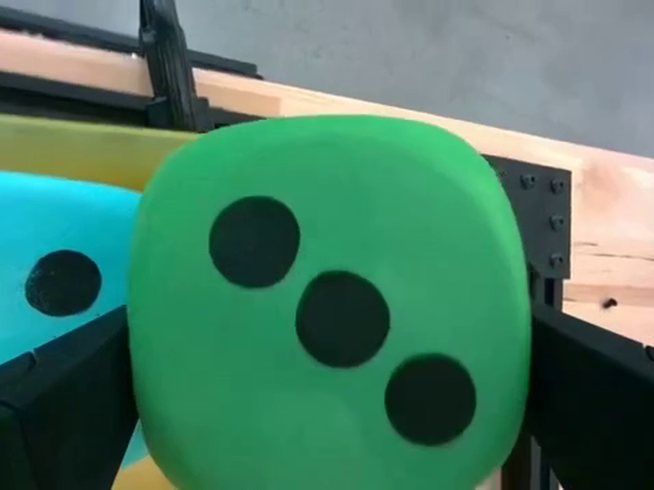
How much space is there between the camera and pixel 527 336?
8.5 cm

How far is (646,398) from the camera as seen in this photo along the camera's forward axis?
2.71 inches

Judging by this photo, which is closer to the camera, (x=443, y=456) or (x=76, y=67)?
(x=443, y=456)

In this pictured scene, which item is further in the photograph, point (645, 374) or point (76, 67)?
point (76, 67)

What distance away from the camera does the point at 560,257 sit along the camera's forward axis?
0.24m

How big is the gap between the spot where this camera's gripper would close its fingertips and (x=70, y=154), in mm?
92

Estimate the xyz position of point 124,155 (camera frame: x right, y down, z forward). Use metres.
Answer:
(-0.063, -0.028, 0.133)

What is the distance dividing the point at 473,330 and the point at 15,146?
128 millimetres

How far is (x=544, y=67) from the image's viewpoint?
1439 mm

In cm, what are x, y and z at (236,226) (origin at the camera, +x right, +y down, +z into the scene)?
(-1.6, -0.3, 7.7)

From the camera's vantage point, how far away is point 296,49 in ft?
3.72

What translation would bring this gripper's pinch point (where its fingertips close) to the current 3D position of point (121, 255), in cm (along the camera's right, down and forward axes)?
(-5.6, -1.6, 0.4)

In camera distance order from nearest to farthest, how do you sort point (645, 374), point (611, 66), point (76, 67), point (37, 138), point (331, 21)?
point (645, 374), point (37, 138), point (76, 67), point (331, 21), point (611, 66)

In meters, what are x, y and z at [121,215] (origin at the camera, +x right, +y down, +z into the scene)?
(-0.055, -0.008, 0.114)

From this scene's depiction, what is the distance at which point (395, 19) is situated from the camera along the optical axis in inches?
49.28

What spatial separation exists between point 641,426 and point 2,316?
0.13 meters

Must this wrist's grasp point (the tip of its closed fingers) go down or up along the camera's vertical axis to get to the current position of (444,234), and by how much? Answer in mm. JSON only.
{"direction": "up", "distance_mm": 20}

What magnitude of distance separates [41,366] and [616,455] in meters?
0.09

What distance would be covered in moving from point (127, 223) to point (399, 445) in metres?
0.09

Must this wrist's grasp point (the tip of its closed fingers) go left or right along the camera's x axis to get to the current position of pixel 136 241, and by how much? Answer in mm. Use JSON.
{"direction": "left", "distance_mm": 37}

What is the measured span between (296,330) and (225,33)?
1151 millimetres

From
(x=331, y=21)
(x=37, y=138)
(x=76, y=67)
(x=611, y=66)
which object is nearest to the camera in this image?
(x=37, y=138)

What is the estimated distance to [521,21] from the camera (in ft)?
4.66

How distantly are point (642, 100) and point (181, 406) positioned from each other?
194.7cm

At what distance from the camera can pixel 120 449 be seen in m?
0.08

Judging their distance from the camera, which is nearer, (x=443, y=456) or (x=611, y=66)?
(x=443, y=456)

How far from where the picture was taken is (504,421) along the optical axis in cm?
8.3
